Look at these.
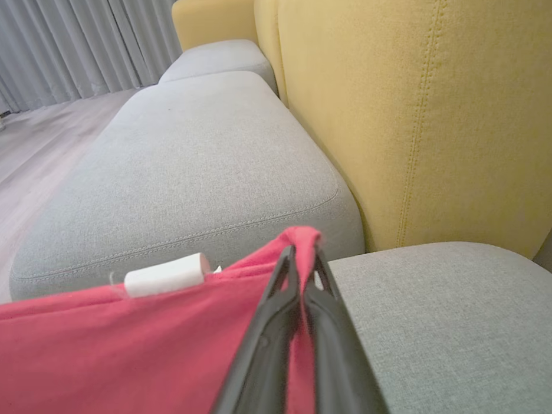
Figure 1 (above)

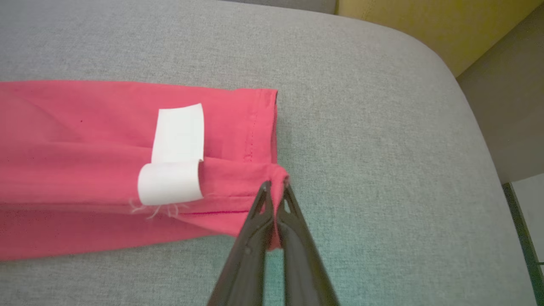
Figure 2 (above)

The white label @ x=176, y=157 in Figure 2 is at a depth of 10.6 centimeters.
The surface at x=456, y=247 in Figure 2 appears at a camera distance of 15.5 centimeters.
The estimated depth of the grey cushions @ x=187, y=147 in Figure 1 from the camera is 60.0 centimeters.
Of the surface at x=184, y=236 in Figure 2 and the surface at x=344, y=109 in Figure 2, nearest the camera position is the surface at x=184, y=236 in Figure 2.
